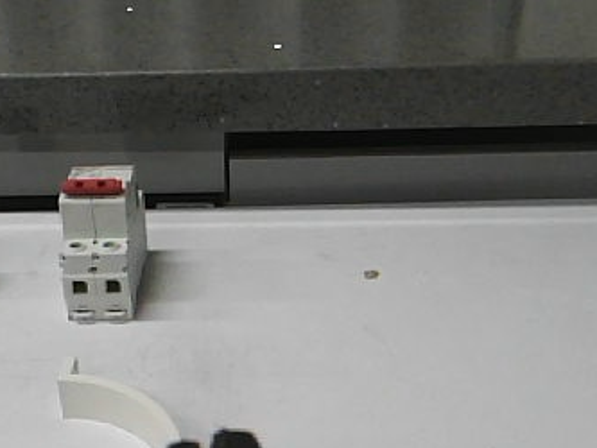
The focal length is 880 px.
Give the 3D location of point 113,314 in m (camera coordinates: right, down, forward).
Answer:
(-0.097, 0.048, 0.457)

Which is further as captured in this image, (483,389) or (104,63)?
(104,63)

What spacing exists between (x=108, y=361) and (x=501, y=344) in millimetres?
194

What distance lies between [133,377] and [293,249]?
0.148 metres

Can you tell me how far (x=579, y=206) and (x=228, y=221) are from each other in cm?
22.0

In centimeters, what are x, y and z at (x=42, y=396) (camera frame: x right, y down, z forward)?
(-12.1, 8.2, 40.5)

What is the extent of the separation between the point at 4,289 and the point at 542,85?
1.083 feet

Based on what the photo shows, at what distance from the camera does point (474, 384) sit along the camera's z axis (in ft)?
1.370

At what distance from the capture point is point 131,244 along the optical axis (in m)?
0.459

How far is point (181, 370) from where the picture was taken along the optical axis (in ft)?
1.395

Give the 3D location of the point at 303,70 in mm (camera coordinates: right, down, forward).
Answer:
(3, -89, 524)

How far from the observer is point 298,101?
532 mm

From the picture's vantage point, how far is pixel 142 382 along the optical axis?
0.416 m

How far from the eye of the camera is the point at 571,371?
427 millimetres

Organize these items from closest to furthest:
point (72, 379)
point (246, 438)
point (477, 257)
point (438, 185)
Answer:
point (246, 438)
point (72, 379)
point (477, 257)
point (438, 185)

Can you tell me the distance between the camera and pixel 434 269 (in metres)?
0.511

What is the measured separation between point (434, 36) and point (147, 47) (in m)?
0.182

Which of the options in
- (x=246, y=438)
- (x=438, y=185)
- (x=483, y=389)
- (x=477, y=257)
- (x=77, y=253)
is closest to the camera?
(x=246, y=438)

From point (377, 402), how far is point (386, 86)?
0.669 feet

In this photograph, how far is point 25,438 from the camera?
0.379 metres

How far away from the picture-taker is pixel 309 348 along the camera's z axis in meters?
0.441

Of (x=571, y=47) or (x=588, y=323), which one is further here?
(x=571, y=47)
